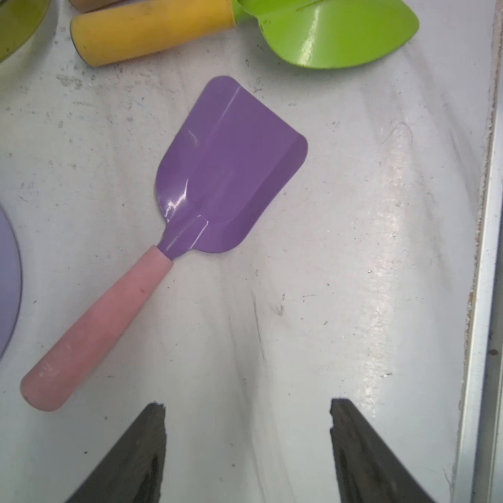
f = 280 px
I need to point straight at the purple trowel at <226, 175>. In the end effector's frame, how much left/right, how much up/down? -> left 0.6cm and up 5.0cm
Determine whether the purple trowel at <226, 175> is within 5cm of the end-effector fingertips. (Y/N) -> N
